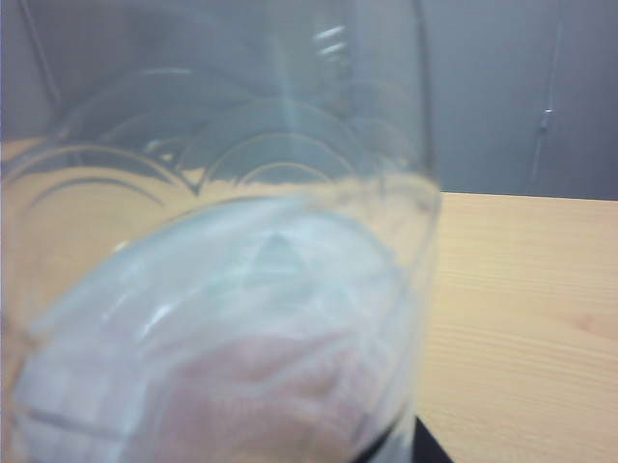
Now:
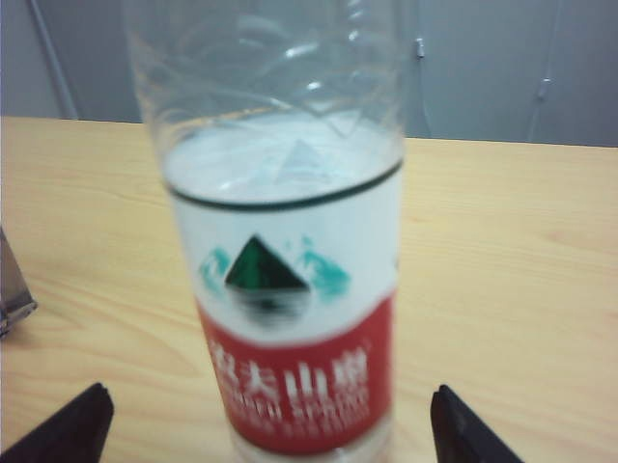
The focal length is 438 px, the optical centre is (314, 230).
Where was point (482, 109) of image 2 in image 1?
[485, 141]
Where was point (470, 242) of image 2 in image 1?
[488, 331]
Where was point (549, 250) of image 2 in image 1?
[581, 342]
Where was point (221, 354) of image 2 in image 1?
out of view
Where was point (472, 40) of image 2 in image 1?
[472, 74]
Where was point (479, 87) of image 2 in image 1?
[481, 119]
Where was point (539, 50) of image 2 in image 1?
[540, 82]
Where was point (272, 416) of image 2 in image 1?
out of view
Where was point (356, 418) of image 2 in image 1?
out of view
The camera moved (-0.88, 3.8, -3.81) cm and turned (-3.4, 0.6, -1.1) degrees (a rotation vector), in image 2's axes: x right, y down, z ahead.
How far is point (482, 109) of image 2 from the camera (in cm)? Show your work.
Same point in image 1: (485, 141)
Lens distortion: small
With the camera's turn undone = (485, 141) rotated by (3.4, -0.6, 1.1) degrees = (484, 117)
Parallax in y = 117 - 109 = 8 px, too small to triangulate
Depth by eye ≈ 154.3 cm
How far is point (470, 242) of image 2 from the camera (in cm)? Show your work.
Same point in image 1: (488, 331)
Lens distortion: small
With the camera's turn undone = (488, 331) rotated by (3.4, -0.6, 1.1) degrees = (479, 307)
Parallax in y = 307 - 242 = 65 px
Pixels from centre = 307 - 230 = 77 px
Depth = (focal length · move down - pixels from centre · move ahead) / parallax = (438 · 3.8 - 77 · (-3.81)) / 65 = (1664.4 - (-293.37)) / 65 = 1957.77 / 65 = 30.1 cm
